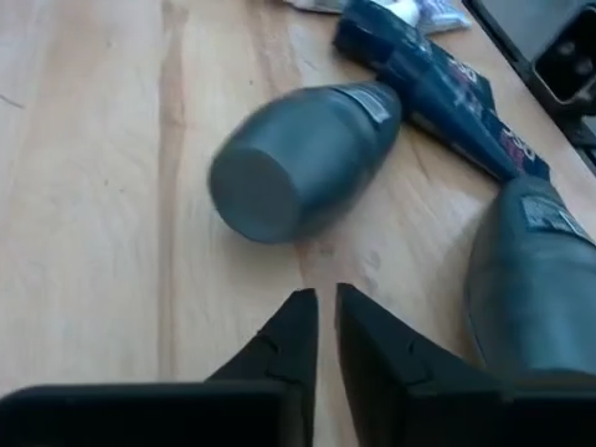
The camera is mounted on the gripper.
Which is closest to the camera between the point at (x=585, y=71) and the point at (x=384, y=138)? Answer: the point at (x=384, y=138)
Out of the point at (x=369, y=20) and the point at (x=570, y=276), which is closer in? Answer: the point at (x=570, y=276)
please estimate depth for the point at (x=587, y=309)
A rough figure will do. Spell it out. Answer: one hundred eleven millimetres
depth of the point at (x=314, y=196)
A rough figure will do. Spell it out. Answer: one hundred seventeen millimetres
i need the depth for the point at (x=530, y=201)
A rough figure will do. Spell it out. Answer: one hundred fifty-six millimetres
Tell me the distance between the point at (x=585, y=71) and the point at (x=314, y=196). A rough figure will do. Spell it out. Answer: two hundred ten millimetres
